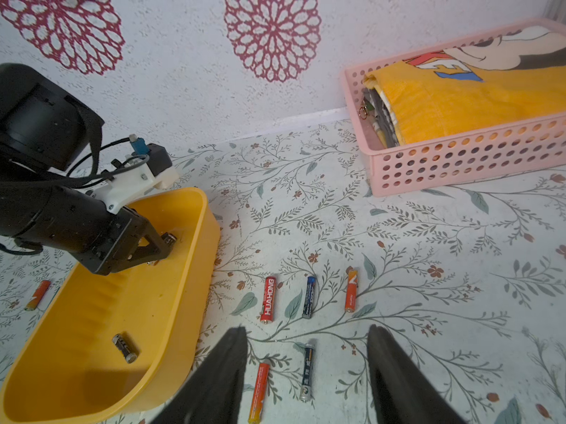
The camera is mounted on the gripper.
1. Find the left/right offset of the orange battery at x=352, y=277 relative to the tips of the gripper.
5.0 centimetres to the right, roughly.
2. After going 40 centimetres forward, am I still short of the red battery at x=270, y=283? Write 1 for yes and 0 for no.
0
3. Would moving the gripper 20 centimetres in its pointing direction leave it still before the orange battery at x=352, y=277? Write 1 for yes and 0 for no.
0
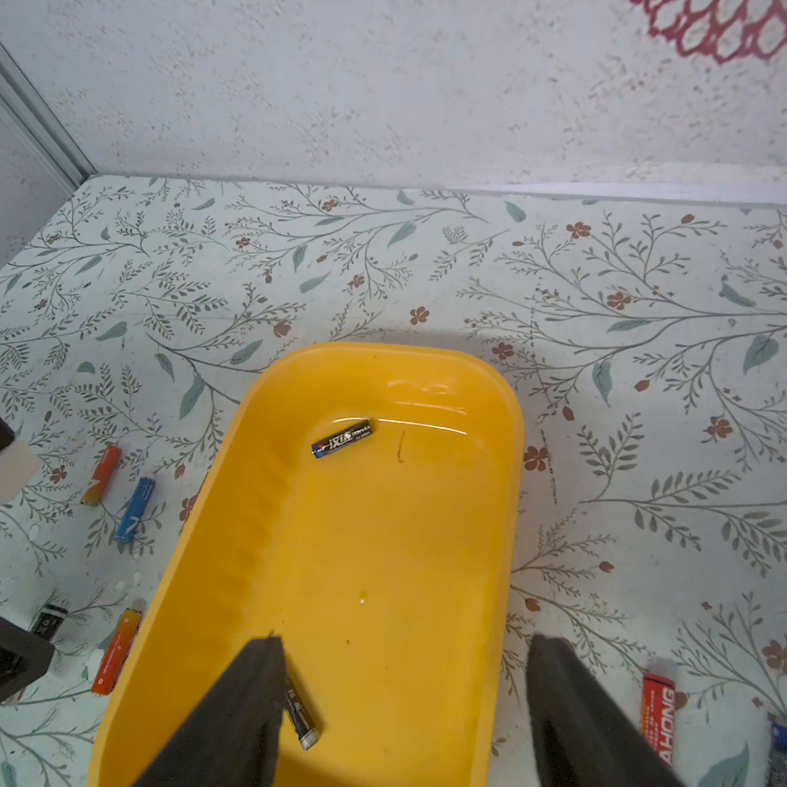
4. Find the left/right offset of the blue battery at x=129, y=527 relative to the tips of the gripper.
19.3 centimetres to the left, roughly.
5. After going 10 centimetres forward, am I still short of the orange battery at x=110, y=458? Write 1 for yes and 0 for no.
1
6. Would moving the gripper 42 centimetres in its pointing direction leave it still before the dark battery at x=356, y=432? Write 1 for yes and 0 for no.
0
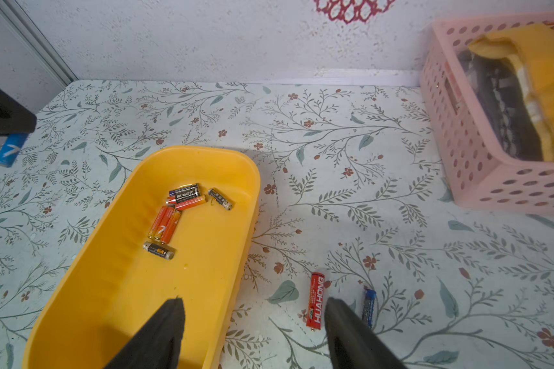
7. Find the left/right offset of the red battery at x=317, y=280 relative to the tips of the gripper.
6.4 centimetres to the right, roughly.
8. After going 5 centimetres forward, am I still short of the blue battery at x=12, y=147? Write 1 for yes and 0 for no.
1
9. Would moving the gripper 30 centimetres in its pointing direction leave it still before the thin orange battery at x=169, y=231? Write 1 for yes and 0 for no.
0
